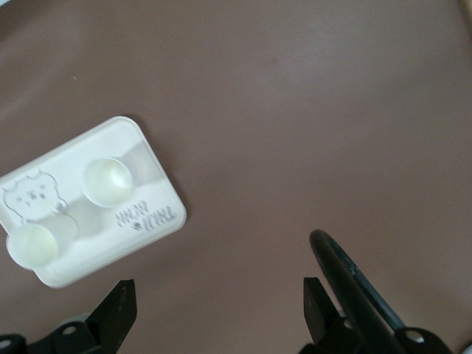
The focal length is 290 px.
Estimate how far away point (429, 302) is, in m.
0.56
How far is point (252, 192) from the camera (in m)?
0.51
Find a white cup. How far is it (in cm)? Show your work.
Pixel: (107, 181)
Edges: (89, 164), (125, 200)
Apparent size = √((125 − 89)² + (200 − 164)²) = 51 px
Physical size ≈ 8.9 cm
Depth = focal length × physical size / apparent size = 290 × 8.9 / 51 = 50.6 cm
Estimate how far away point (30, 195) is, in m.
0.51
